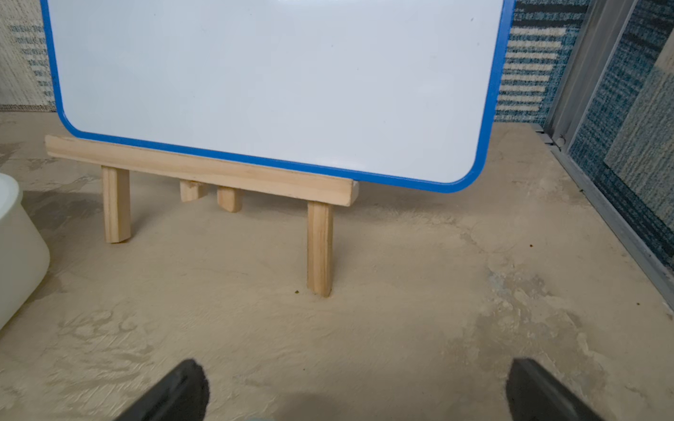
What's the z-distance of point (539, 245) from the camera?
A. 54.0cm
B. 26.6cm
C. 109.5cm
B. 26.6cm
Check whether the distance from the camera to point (353, 91) exceeds 8cm.
A. No
B. Yes
B. Yes
Depth-wise, how much farther is point (644, 45) than point (61, 271)?
A. 5.1cm
B. 7.5cm
A. 5.1cm
From the viewpoint of this shot, is point (433, 19) under 11cm away?
A. No
B. Yes
A. No
